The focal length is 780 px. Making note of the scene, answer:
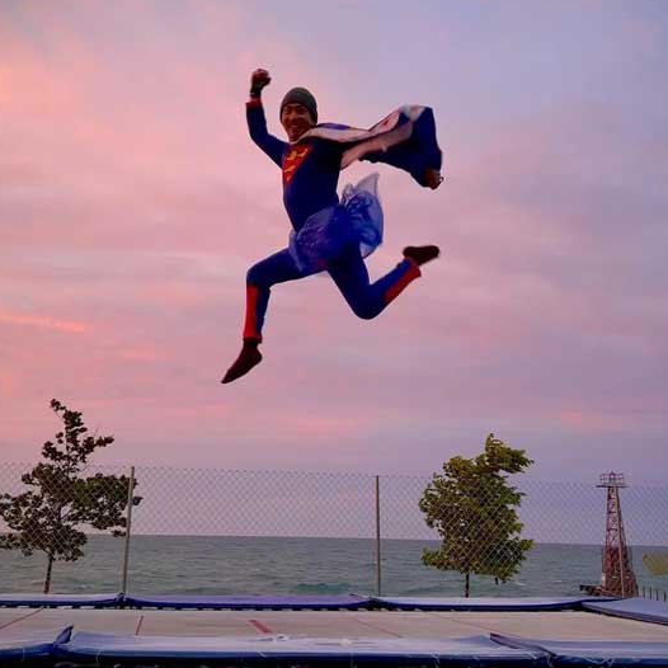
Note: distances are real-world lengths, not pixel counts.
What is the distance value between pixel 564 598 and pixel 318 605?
2.13 m

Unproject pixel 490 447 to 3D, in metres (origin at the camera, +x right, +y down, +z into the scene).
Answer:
(2.33, 1.69, 11.67)

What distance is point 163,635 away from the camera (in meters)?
3.48

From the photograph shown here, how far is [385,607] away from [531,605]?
3.72ft

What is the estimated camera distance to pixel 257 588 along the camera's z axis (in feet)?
98.9

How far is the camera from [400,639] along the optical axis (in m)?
3.40

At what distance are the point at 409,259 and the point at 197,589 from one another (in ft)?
75.7

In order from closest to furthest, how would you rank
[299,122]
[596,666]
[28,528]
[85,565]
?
[596,666], [299,122], [28,528], [85,565]

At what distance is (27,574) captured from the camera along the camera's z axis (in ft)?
113

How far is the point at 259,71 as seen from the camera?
3810 millimetres

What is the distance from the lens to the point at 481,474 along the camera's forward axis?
11401 mm

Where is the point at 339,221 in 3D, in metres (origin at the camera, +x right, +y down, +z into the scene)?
(0.02, -0.49, 3.42)

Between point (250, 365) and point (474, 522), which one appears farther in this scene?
point (474, 522)

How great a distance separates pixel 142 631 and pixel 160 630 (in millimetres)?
103

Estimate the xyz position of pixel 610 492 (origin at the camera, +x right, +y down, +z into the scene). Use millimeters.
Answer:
(2751, 1573, 7822)

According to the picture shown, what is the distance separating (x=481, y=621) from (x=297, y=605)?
1366 millimetres

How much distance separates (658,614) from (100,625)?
3618mm

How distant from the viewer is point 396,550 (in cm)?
7859

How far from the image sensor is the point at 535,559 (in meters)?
73.3

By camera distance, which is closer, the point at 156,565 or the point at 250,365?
the point at 250,365

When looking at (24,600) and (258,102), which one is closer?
(258,102)

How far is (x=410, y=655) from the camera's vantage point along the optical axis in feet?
9.61

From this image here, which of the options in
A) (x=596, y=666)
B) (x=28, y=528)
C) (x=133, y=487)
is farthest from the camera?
(x=28, y=528)
